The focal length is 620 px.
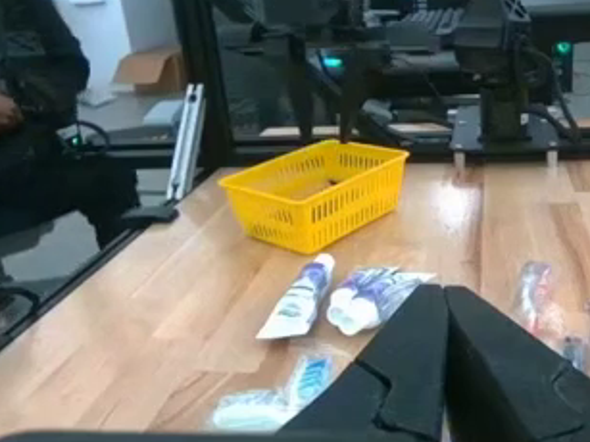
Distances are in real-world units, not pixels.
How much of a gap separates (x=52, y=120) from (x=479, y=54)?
1.853 feet

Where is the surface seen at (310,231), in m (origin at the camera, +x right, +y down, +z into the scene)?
(0.015, 0.009, 0.538)

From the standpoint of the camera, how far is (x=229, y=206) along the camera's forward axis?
68.9 cm

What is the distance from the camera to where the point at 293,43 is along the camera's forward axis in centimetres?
52.9

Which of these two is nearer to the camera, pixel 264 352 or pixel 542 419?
pixel 542 419

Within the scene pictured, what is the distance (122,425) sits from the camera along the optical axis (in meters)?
0.376

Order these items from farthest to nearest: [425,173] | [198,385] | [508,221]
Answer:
[425,173], [508,221], [198,385]

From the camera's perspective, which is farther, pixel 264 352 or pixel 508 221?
pixel 508 221

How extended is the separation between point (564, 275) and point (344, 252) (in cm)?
18.6

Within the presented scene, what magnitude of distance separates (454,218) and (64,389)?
0.354 meters

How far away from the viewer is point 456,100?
3.389 ft

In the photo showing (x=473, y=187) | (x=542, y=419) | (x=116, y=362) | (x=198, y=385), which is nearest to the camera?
(x=542, y=419)

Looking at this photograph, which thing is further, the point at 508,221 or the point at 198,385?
the point at 508,221

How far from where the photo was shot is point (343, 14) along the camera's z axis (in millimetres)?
492

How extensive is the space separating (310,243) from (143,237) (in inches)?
7.30

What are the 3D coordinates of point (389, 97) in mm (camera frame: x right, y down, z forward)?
(164, -214, 1058)

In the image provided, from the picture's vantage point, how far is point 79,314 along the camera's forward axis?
1.669 feet

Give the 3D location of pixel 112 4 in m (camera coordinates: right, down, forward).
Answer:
(-1.478, -1.790, 5.368)

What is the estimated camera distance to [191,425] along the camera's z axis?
0.368 metres

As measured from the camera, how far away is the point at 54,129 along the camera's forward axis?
0.886m

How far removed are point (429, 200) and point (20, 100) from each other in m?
0.560

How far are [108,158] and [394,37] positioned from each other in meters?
0.489

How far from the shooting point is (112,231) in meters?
0.703
